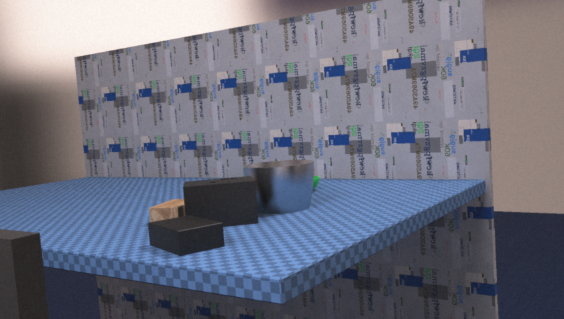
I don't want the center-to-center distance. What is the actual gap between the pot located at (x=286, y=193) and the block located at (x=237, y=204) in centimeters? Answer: 0.5
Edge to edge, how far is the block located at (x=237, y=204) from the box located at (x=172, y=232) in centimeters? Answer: 5.5
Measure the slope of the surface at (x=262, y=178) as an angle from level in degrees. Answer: 85
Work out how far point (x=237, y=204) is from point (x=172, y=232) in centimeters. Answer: 18.6
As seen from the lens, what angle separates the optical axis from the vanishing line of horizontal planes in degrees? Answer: 5
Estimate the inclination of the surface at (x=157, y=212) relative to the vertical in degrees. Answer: 0
